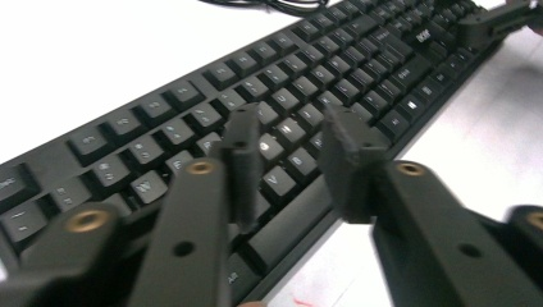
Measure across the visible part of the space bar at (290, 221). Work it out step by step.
Actual size ≈ 1.6 cm
Opposite edges: (281, 212), (303, 235)
Size in pixels = sqrt((303 - 281)^2 + (235 - 212)^2) = 32 px
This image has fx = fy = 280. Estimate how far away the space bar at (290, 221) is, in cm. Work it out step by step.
Depth = focal length * actual size / size in pixels = 280 * 1.6 / 32 = 14.0 cm
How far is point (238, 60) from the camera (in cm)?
18.5
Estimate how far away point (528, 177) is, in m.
0.203
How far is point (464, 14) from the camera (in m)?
0.276
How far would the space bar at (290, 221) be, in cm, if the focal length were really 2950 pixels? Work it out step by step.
Depth = focal length * actual size / size in pixels = 2950 * 1.6 / 32 = 147.5 cm
